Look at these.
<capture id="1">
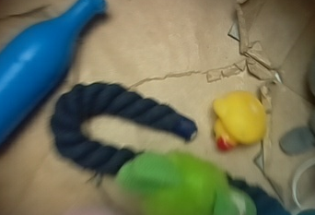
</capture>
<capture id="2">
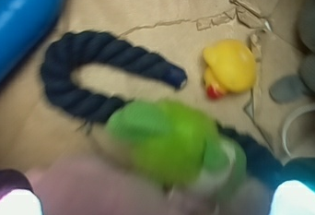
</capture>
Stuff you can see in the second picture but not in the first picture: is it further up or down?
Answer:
down
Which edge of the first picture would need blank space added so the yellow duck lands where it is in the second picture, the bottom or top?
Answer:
bottom
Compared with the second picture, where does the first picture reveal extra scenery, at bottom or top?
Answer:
top
